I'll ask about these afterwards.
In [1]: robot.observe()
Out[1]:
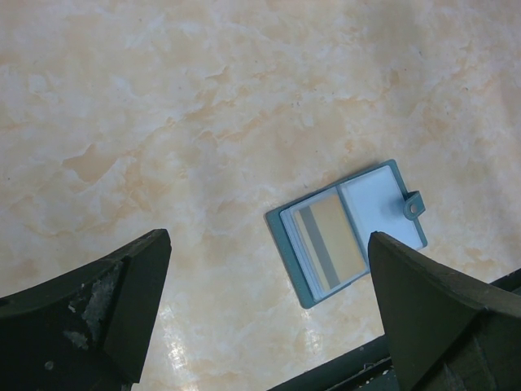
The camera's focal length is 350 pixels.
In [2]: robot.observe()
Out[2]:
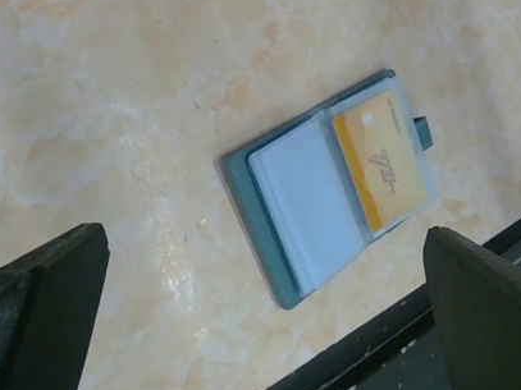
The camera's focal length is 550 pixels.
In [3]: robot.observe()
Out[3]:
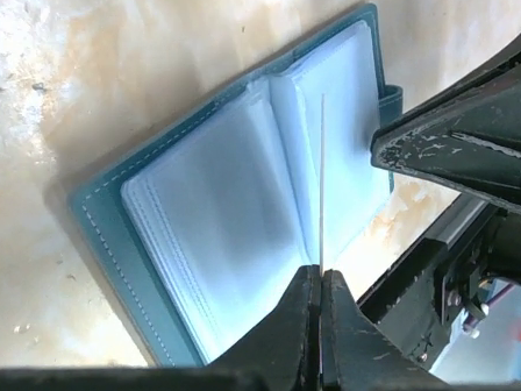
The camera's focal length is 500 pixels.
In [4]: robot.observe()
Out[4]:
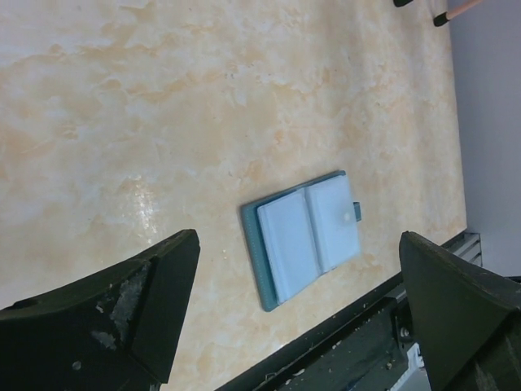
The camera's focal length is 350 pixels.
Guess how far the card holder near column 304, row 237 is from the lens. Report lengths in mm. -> Roughly 357 mm
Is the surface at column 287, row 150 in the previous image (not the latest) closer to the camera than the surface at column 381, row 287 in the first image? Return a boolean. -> False
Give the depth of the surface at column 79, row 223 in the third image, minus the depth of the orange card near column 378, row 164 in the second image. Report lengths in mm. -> -227 mm
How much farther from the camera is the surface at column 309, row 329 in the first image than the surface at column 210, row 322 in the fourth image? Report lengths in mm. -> 53 mm
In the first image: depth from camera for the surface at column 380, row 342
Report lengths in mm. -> Roughly 378 mm
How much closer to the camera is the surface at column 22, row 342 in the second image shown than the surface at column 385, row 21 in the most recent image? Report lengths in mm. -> 400 mm
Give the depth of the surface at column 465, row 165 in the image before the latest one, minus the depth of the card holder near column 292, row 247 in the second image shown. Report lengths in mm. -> -126 mm
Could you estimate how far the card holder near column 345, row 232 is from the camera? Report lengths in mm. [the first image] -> Roughly 363 mm
